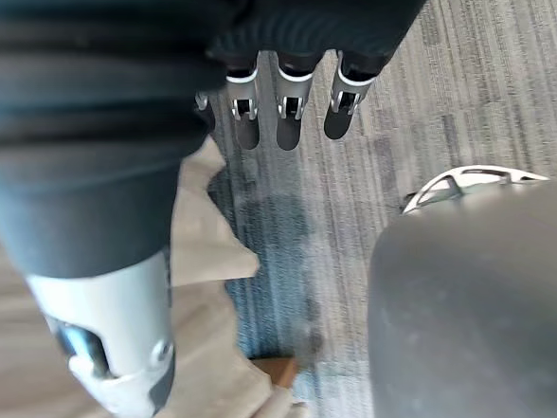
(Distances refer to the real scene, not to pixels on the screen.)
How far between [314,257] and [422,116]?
1.149 ft

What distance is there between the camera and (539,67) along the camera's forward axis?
533 mm

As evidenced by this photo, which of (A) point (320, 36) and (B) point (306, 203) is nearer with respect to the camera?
(A) point (320, 36)

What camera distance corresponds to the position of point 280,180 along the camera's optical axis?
0.633 metres

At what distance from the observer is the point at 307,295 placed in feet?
1.971

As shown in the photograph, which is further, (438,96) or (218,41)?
(438,96)

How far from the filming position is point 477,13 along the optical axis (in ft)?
1.811

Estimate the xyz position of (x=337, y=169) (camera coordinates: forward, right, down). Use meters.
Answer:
(0.606, 0.124, -0.083)

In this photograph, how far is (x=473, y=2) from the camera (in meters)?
0.553

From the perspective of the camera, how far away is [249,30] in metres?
0.064

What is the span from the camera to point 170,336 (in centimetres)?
7.8

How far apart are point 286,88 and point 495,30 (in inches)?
24.86

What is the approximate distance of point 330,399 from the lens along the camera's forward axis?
0.588 m

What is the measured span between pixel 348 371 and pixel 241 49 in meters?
0.643

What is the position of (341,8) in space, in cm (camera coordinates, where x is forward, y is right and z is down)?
(6.3, 1.4, -4.3)

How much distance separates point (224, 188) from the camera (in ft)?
2.155

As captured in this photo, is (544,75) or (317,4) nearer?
(317,4)

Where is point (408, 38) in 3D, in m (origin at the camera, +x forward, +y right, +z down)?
(0.577, 0.257, -0.337)

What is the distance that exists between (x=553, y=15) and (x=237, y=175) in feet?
2.215

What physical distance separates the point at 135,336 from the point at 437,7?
0.738m

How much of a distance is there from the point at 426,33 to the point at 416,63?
0.059 m
